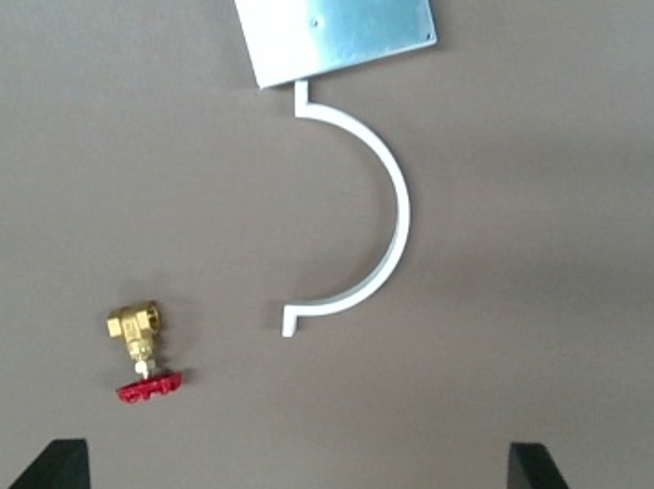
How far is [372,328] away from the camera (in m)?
0.584

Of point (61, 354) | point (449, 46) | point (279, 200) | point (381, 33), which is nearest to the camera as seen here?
point (381, 33)

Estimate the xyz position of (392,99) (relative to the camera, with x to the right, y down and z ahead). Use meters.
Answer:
(0.050, -0.111, 0.539)

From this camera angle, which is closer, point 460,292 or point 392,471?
point 460,292

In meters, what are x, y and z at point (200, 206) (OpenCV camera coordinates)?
(-0.100, -0.031, 0.566)

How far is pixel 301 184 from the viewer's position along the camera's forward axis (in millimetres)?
558

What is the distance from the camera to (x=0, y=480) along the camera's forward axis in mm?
633

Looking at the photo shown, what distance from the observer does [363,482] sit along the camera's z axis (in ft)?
2.026

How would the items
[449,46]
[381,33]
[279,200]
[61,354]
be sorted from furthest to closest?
[61,354] > [279,200] > [449,46] > [381,33]

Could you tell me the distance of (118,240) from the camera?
1.892 ft

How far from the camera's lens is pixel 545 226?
0.556 meters

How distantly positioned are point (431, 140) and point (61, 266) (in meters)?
0.315

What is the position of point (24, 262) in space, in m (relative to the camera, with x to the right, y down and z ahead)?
(-0.247, 0.015, 0.584)

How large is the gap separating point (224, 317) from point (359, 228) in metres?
0.134

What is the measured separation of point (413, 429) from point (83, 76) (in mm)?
391

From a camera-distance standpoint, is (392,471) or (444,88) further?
(392,471)

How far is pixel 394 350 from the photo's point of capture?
1.926 feet

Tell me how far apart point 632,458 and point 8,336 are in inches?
21.09

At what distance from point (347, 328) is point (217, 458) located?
6.42 inches

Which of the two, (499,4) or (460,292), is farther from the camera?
(460,292)

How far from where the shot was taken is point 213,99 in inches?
21.48

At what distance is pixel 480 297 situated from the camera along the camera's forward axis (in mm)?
573

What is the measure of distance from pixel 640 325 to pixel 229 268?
0.335 m
